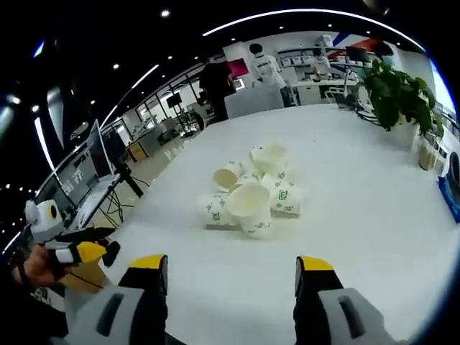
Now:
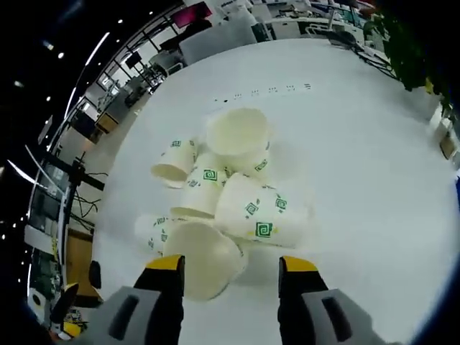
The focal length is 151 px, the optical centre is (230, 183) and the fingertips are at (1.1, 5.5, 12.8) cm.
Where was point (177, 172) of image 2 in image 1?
[230, 177]
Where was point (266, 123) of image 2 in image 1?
[287, 152]
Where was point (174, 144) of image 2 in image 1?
[230, 162]
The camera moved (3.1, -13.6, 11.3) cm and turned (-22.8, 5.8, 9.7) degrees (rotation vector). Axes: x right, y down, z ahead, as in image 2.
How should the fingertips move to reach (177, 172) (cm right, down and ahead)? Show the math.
Match in image 1: (230, 177)
Lens distortion: small
With the camera's turn undone = (230, 177) rotated by (22.8, -5.8, -9.7) degrees = (207, 114)
Parallax in y = 114 - 172 = -58 px
Pixels from centre = 114 - 183 = -69 px
Depth = (focal length * move down - pixels from centre * move ahead) / parallax = (151 * (-13.6) - (-69) * 11.3) / (-58) = (-2053.6 - (-779.7)) / (-58) = -1273.9 / (-58) = 22.0 cm
Right of the camera: about -8.1 cm
Down from the camera: about -1.7 cm
From the fingertips = (right, down, depth) - fingertips = (-8.1, -1.7, 22.0) - (1.1, 5.5, 12.8) = (-9.2, -7.2, 9.2) cm
Is that point where the fingertips would close? no
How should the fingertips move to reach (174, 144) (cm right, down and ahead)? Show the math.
Match in image 1: (230, 162)
Lens distortion: small
With the camera's turn undone = (230, 162) rotated by (22.8, -5.8, -9.7) degrees = (204, 95)
Parallax in y = 95 - 144 = -49 px
Pixels from centre = 95 - 183 = -88 px
Depth = (focal length * move down - pixels from centre * move ahead) / parallax = (151 * (-13.6) - (-88) * 11.3) / (-49) = (-2053.6 - (-994.4)) / (-49) = -1059.2 / (-49) = 21.6 cm
Right of the camera: about -8.7 cm
Down from the camera: about -6.1 cm
From the fingertips = (right, down, depth) - fingertips = (-8.7, -6.1, 21.6) - (1.1, 5.5, 12.8) = (-9.8, -11.6, 8.8) cm
Is that point where the fingertips would close? no
